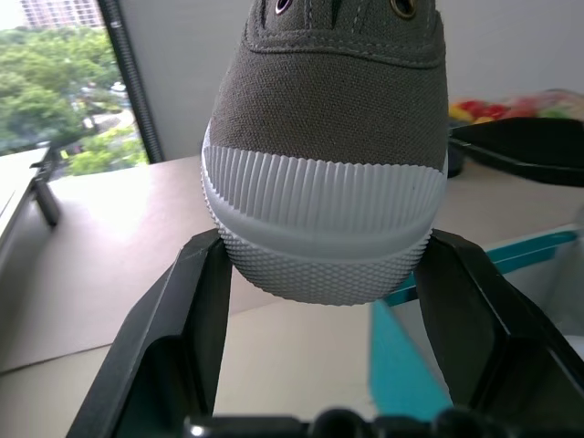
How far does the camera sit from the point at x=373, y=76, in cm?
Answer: 7.1cm
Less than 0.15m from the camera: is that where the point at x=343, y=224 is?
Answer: yes
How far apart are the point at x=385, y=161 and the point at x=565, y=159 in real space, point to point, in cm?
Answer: 8.1cm
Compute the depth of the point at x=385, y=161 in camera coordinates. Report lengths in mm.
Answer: 72mm
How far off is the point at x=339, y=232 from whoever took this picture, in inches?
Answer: 2.8in
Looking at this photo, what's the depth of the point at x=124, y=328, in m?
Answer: 0.064m
